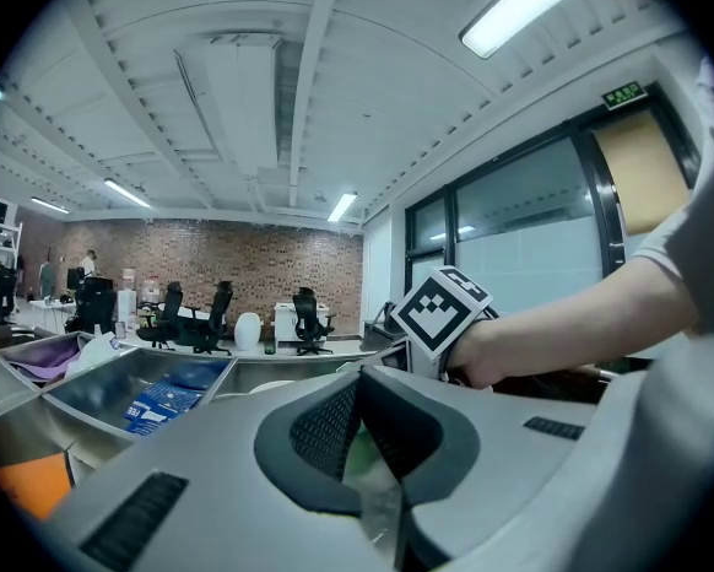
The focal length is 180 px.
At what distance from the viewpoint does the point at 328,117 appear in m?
1.556

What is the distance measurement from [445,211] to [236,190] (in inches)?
147.00

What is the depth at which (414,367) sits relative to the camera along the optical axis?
0.608 feet

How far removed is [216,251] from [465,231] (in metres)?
4.466

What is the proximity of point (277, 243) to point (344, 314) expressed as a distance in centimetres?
216.4

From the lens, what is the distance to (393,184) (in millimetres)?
2915

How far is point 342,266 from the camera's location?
168.09 inches

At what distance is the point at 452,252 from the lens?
2.301 m

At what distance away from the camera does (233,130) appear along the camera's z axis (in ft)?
4.132

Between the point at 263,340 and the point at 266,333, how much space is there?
173mm

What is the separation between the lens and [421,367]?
18.0 cm

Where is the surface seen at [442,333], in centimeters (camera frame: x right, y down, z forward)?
(8.1, 4.5, 16.6)

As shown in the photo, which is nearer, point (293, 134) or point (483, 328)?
point (483, 328)

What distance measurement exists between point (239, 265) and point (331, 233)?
2121 mm

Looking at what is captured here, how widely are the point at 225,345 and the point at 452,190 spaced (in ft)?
15.208

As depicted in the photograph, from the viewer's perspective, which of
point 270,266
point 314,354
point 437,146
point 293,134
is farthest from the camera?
point 270,266

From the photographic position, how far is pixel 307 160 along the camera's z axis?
7.563 feet

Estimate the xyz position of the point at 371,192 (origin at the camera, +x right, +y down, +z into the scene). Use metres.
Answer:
(0.259, -1.742, 3.214)

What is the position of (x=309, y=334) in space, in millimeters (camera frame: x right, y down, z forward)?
(-754, 777, 2883)

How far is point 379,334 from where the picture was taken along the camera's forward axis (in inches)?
88.42

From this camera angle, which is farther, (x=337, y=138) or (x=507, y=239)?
(x=337, y=138)

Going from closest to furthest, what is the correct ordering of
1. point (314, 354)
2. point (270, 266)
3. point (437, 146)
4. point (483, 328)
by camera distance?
point (483, 328) → point (437, 146) → point (314, 354) → point (270, 266)

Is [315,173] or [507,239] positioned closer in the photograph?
[507,239]
